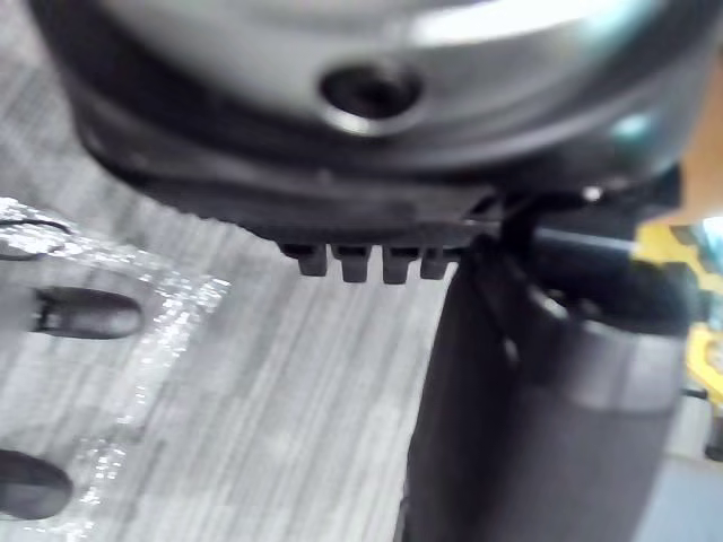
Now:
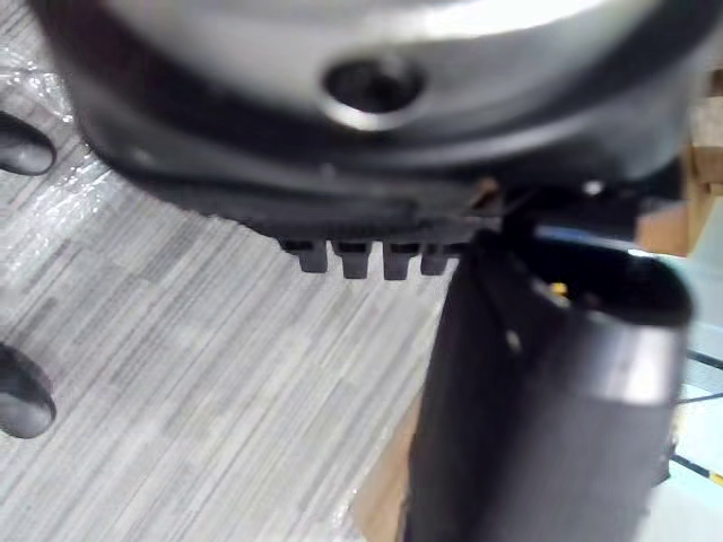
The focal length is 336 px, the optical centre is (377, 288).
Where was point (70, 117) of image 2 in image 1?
[148, 276]
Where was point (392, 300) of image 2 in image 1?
hidden
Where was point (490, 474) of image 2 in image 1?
on the gripper
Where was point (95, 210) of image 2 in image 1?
[185, 345]
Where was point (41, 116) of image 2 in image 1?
[125, 283]
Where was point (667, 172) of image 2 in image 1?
on the gripper
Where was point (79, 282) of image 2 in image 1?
[186, 411]
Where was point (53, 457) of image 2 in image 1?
out of view
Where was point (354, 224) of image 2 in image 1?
on the gripper
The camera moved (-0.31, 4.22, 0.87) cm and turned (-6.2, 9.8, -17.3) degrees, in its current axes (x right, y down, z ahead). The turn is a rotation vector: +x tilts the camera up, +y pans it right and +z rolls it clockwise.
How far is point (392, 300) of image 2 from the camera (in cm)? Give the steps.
In image 1: hidden, so can't triangulate
Depth by eye ≈ 86.4 cm
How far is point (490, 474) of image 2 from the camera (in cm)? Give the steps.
In image 1: it moves with the camera, so can't triangulate
Depth by eye ≈ 5.0 cm
